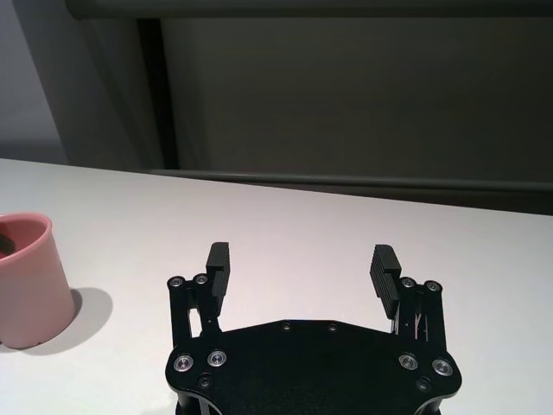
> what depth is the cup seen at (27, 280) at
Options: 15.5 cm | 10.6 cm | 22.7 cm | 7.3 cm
22.7 cm
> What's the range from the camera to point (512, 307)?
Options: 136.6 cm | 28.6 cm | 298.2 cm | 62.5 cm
28.6 cm
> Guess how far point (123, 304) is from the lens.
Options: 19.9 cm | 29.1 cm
29.1 cm
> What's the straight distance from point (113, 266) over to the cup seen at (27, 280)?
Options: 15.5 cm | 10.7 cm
10.7 cm
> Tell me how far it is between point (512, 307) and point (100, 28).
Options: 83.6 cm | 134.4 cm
83.6 cm
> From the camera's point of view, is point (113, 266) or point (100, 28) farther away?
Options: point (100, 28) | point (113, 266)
point (100, 28)
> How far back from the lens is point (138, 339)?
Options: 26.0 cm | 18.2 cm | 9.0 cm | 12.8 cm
26.0 cm
